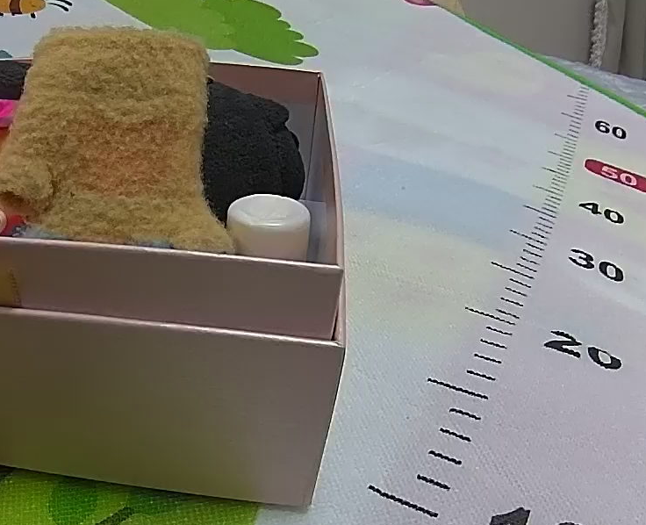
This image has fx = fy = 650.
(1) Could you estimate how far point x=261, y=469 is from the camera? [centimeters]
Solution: approximately 14 centimeters
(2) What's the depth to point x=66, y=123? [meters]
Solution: approximately 0.19 meters
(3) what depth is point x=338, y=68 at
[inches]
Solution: approximately 22 inches
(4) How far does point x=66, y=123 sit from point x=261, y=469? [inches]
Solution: approximately 5 inches
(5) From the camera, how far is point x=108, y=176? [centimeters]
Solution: approximately 19 centimeters
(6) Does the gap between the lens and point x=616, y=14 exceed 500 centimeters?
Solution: nope
